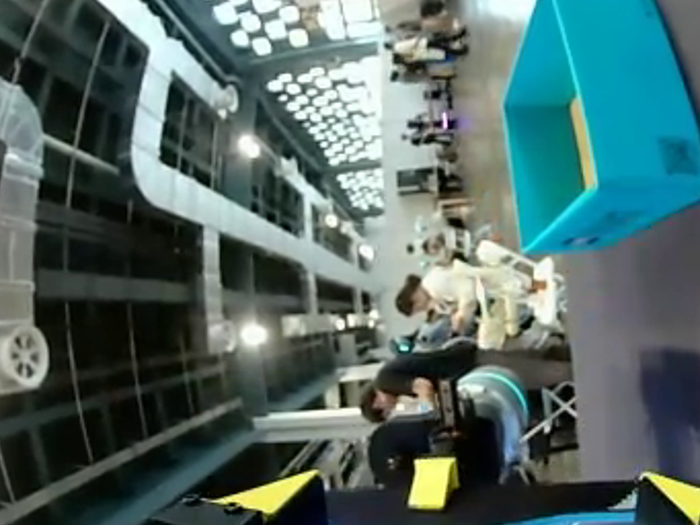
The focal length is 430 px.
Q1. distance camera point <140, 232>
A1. 546.2cm, roughly.

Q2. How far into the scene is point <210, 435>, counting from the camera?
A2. Depth: 607.6cm.

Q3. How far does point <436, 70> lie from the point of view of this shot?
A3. Roughly 721.6cm from the viewpoint.

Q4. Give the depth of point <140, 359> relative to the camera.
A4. Close to 519.5cm.

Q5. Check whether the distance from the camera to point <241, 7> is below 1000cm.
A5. Yes.

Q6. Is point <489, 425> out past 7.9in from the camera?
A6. Yes.

